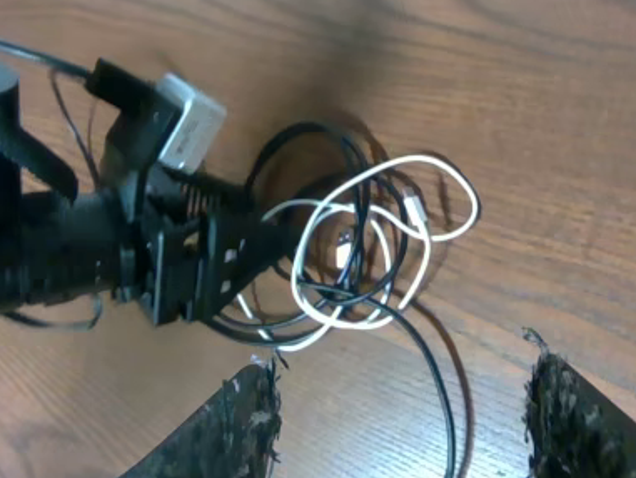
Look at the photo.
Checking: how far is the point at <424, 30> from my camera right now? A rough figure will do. About 37 centimetres.
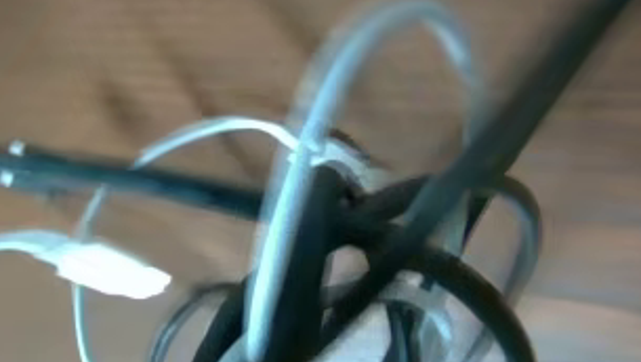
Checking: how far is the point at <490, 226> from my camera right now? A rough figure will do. About 24 centimetres.
